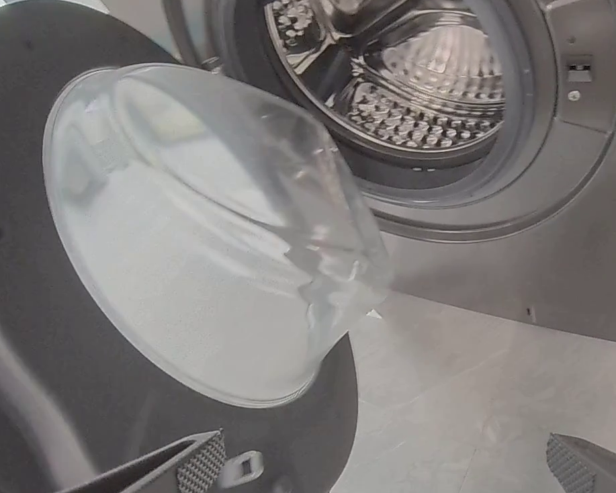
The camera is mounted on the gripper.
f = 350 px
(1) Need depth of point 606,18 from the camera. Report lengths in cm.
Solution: approximately 14 cm
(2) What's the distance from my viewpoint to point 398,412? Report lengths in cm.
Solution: approximately 57 cm
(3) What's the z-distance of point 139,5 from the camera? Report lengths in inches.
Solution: approximately 14 in
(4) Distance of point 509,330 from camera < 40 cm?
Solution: no
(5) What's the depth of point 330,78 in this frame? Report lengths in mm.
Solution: approximately 577 mm
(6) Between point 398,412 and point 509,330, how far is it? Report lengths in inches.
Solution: approximately 10 in
